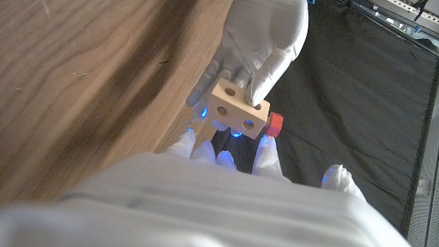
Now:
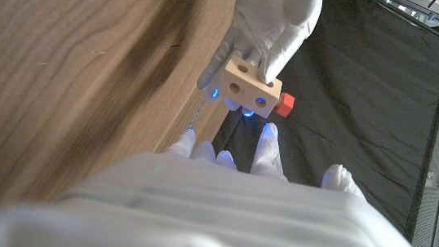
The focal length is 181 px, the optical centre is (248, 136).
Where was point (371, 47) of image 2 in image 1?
[361, 59]
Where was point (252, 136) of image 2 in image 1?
[245, 149]
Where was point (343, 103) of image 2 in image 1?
[335, 114]
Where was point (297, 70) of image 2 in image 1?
[289, 80]
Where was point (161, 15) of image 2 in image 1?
[149, 34]
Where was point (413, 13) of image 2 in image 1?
[400, 26]
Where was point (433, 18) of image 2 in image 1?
[419, 31]
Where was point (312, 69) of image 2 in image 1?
[305, 80]
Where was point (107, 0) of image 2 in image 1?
[89, 22]
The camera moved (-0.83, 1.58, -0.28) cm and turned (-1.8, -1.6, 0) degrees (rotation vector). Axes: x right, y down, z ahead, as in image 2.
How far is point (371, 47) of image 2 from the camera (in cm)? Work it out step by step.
Same point in image 1: (361, 59)
Lens distortion: small, but non-square pixels can throw off triangulation
Depth by eye ≈ 85.7 cm
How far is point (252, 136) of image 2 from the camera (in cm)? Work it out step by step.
Same point in image 1: (245, 149)
Lens distortion: small
Corrected for the turn = (245, 149) rotated by (1.8, 1.6, 0) degrees = (250, 143)
Shift in y = 143 − 136 = 7 px, too small to triangulate
Depth by eye ≈ 72.3 cm
